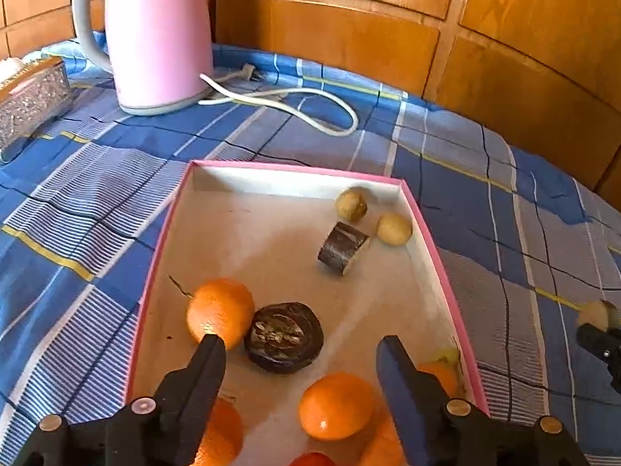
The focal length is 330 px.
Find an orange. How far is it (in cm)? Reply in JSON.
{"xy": [222, 305], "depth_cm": 16.5}
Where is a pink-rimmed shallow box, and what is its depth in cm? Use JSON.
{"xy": [255, 224], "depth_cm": 25.5}
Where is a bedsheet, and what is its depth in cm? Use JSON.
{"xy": [42, 336], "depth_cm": 16.5}
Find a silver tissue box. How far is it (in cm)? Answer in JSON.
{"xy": [39, 93], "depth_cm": 32.0}
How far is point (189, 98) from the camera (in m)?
0.383
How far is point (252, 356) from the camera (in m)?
0.172
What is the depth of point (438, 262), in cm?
22.3
